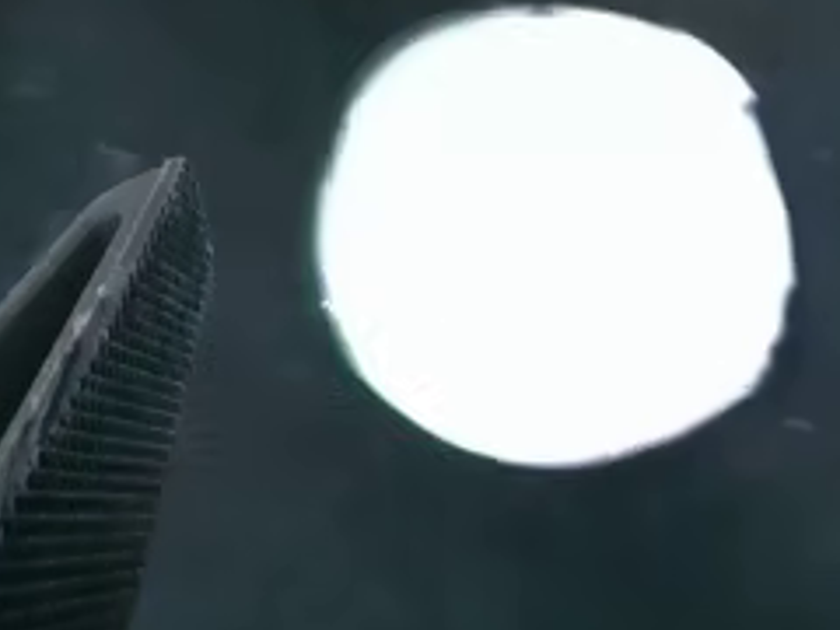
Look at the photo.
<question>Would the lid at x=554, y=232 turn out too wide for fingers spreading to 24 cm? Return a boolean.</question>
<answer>false</answer>
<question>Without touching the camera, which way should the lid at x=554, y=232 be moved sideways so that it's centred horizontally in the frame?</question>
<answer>left</answer>
